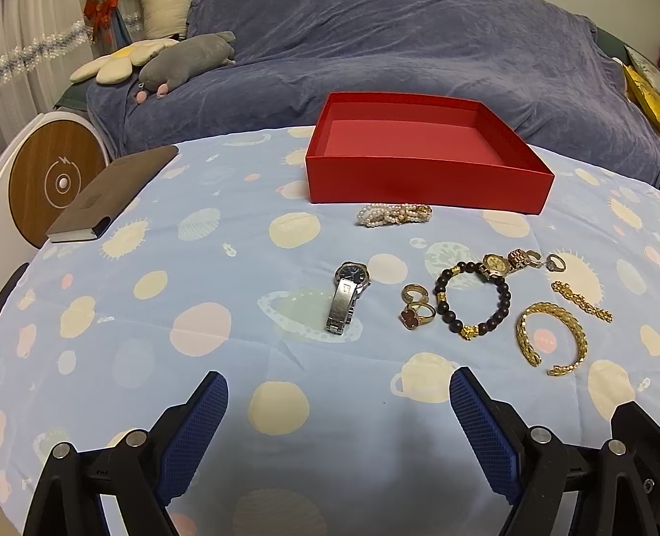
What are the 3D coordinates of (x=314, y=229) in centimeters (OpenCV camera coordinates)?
(-1.3, -3.3, 26.0)

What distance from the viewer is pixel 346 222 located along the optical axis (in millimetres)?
263

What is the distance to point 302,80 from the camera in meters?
0.765

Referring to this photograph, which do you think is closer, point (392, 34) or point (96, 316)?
point (96, 316)

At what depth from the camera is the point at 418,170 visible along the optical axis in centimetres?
24.5

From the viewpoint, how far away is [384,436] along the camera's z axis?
0.460 ft

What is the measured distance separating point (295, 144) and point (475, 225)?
0.849ft

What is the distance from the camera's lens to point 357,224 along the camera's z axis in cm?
26.1

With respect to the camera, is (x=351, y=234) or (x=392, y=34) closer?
(x=351, y=234)

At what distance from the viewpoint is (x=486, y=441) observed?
2.84 inches

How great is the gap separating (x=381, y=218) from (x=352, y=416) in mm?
167

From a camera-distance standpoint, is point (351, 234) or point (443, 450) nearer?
point (443, 450)

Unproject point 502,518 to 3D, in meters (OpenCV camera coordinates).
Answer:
(0.089, 0.127, 0.096)

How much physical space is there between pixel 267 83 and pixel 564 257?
2.864 feet

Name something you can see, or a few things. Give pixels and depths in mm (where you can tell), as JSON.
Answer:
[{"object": "pearl bracelet", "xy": [394, 214]}, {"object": "brown notebook", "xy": [108, 194], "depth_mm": 336}, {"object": "short gold chain", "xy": [582, 302]}, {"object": "sofa", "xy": [388, 47], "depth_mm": 911}, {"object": "gold watch", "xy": [501, 262], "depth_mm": 207}, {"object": "open gold bangle", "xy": [552, 338]}]

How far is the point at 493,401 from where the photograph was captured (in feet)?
0.265

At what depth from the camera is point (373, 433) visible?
0.142 m

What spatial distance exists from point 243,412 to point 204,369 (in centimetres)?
4.1
